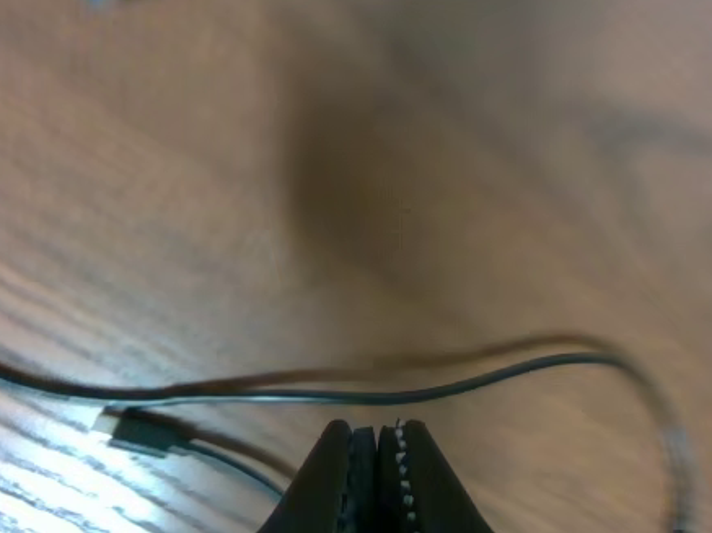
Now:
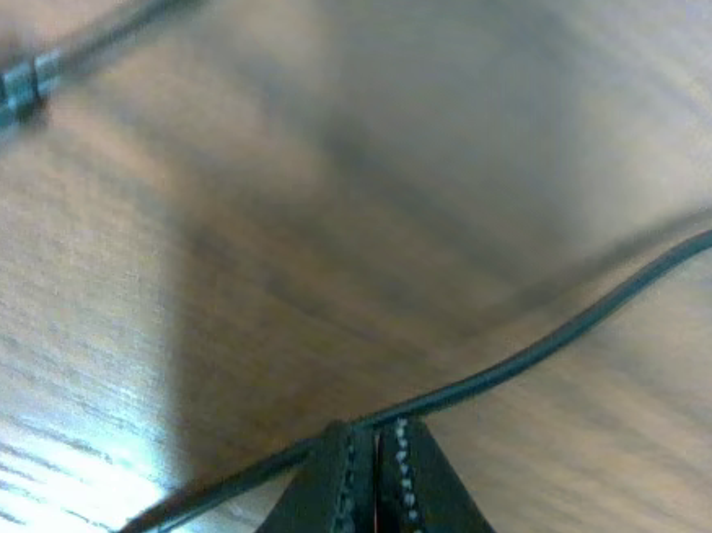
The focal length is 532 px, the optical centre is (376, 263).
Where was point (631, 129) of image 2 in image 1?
[561, 16]
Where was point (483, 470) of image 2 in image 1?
[437, 225]
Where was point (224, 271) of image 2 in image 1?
[284, 72]
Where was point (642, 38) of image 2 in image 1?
out of view
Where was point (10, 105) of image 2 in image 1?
out of view
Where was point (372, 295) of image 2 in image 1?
[376, 101]
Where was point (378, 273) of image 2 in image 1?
[381, 88]
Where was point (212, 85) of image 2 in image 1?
out of view
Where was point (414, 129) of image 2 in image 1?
out of view
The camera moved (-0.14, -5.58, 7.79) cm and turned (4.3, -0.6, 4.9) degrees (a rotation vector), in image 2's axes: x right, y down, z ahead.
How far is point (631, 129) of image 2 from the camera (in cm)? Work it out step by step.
In image 1: (561, 16)
Lens distortion: small
With the camera's turn undone = (561, 16) rotated by (-4.3, 0.6, -4.9) degrees = (542, 48)
Disparity in x = 542 − 631 = -89 px
Pixels from centre = 542 − 376 = 166 px
Depth = (focal length × move right − pixels from centre × move ahead) / disparity = (532 × (-0.14) − 166 × 7.79) / (-89) = (-74.48 − 1293.14) / (-89) = -1367.62 / (-89) = 15.4 cm
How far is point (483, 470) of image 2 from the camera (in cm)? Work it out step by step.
In image 1: (437, 225)
Lens distortion: small
With the camera's turn undone = (437, 225) rotated by (-4.3, 0.6, -4.9) degrees = (441, 260)
Disparity in y = 260 − 470 = -210 px
Pixels from centre = 260 − 263 = -3 px
Depth = (focal length × move down − pixels from centre × move ahead) / disparity = (532 × (-5.58) − (-3) × 7.79) / (-210) = (-2968.56 − (-23.37)) / (-210) = -2945.19 / (-210) = 14.0 cm
